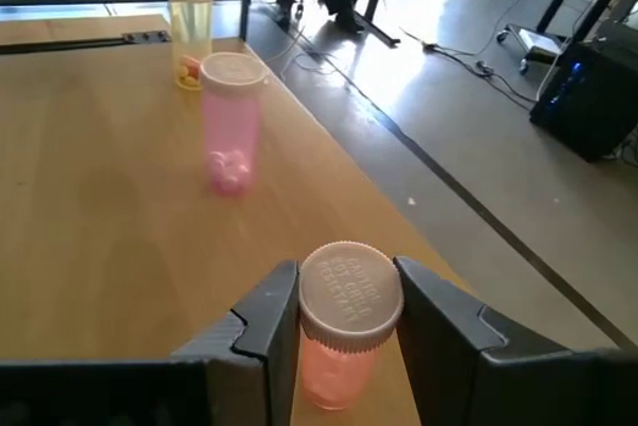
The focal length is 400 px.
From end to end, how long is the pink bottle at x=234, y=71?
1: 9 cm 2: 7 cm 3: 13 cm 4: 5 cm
2: 7 cm
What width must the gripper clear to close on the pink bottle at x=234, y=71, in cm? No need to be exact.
2 cm
